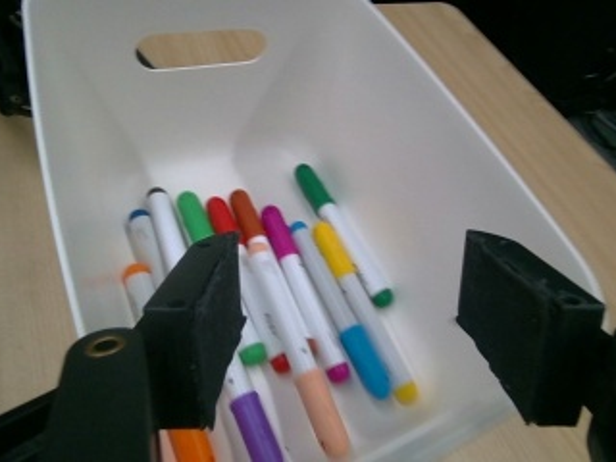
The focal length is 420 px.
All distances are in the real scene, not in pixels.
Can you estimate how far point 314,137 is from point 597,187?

0.316 metres

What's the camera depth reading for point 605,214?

0.411 metres

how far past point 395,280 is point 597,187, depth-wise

0.139 metres

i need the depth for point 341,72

0.285 metres

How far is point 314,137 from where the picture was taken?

0.335 metres

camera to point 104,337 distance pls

0.068 metres

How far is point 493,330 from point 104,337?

0.074 metres

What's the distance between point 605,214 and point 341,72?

0.316 metres

